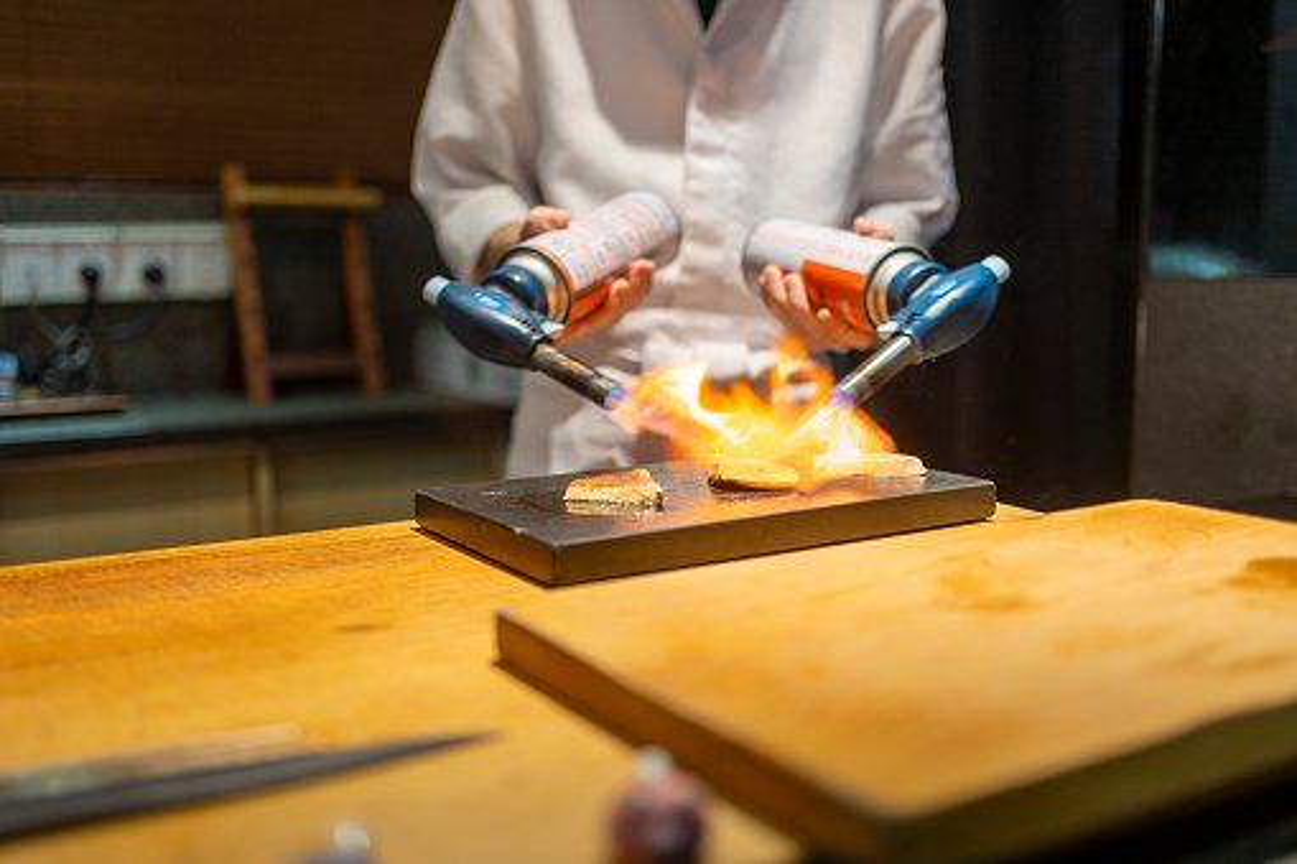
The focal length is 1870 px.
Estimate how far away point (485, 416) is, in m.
2.85
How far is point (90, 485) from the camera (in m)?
2.49
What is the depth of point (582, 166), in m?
1.82
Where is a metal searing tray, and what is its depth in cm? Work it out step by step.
Location: (686, 518)
Edges: (426, 528), (992, 503)
Span in the image = √((992 − 426)² + (528 − 503)²) = 567 px
True span ≈ 40.3 cm
Depth = focal length × true span ÷ span in the image = 1870 × 40.3 ÷ 567 = 132.9 cm
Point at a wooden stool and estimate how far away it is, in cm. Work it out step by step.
Location: (352, 279)
Edges: (281, 184), (319, 375)
Span in the image = √((319 − 281)² + (375 − 184)²) = 195 px
True span ≈ 30.1 cm
Depth = focal length × true span ÷ span in the image = 1870 × 30.1 ÷ 195 = 288.7 cm
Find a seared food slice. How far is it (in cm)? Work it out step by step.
Location: (617, 490)
Edges: (564, 493), (661, 490)
Span in the image = √((661 − 564)² + (493 − 490)²) = 97 px
True span ≈ 7.1 cm
Depth = focal length × true span ÷ span in the image = 1870 × 7.1 ÷ 97 = 136.9 cm
